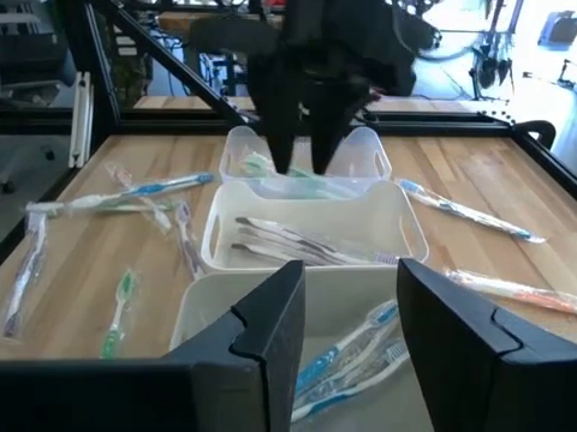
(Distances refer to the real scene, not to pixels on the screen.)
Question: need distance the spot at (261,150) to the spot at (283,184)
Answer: roughly 0.132 m

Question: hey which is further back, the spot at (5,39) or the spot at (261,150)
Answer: the spot at (5,39)

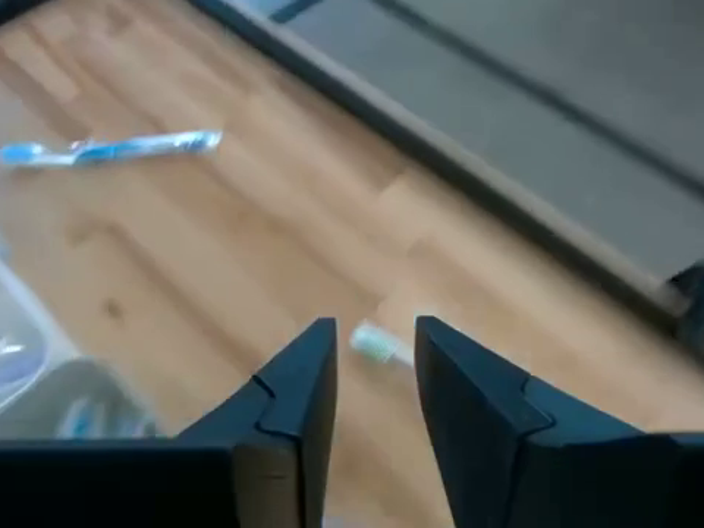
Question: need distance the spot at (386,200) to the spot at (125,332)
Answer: roughly 0.242 m

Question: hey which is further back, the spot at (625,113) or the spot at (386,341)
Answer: the spot at (625,113)

